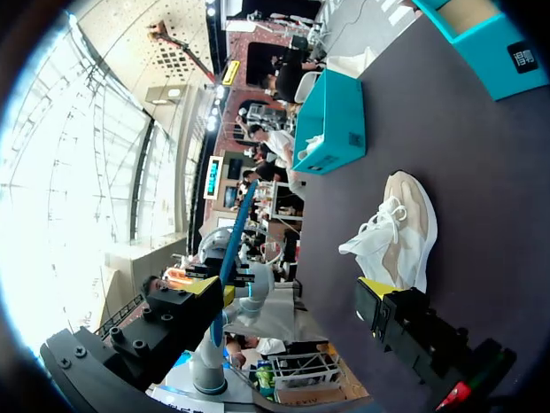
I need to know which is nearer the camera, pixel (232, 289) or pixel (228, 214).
Pixel (232, 289)
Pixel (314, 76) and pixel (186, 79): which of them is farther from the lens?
Pixel (186, 79)
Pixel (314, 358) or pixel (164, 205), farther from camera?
Pixel (164, 205)
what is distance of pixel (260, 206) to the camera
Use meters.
3.09 m
